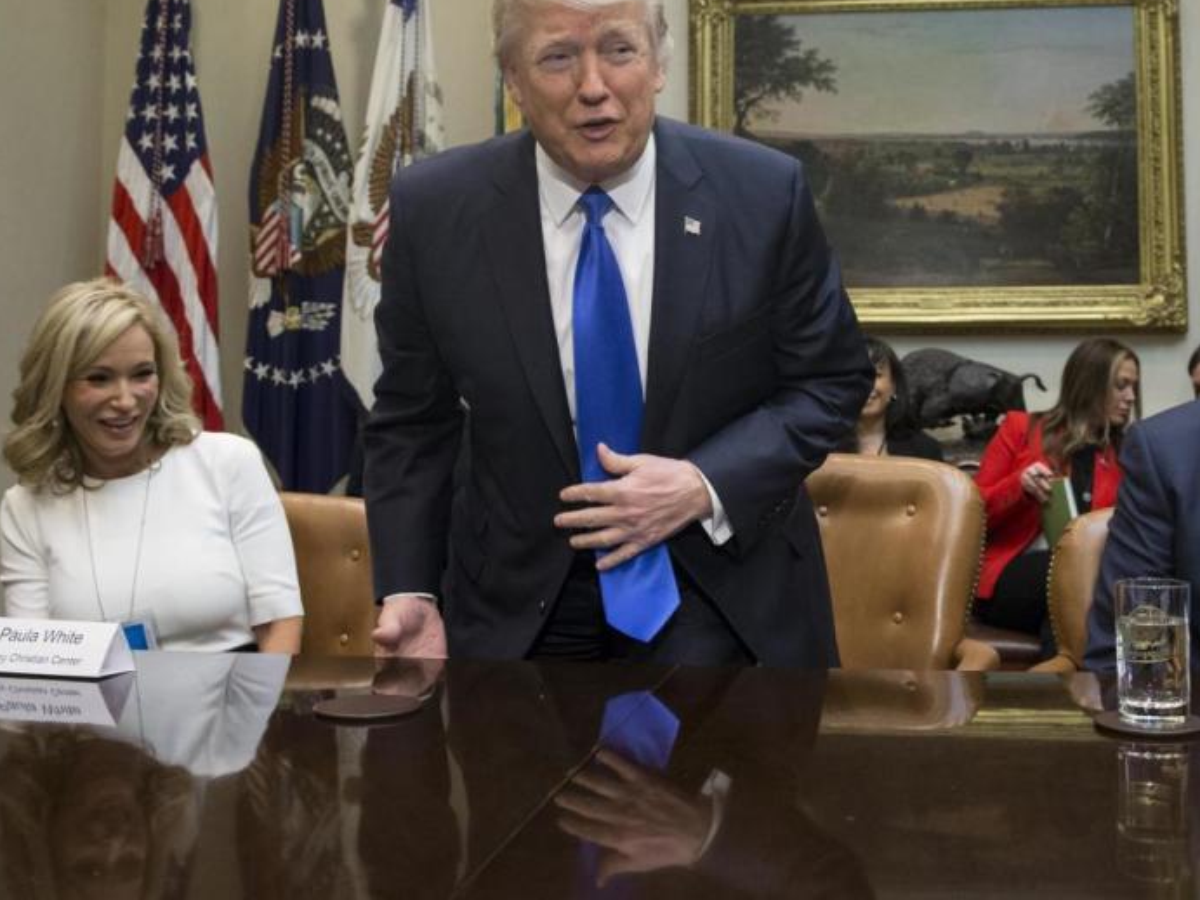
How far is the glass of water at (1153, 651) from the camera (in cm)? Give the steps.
Endpoints: (1152, 577), (1152, 725)
Real span ≈ 14.7 cm
Span in the image = 725 - 577 = 148 px
Focal length ≈ 1620 px
Distance = focal length · real span / span in the image = 1620 · 14.7 / 148 = 160.9 cm
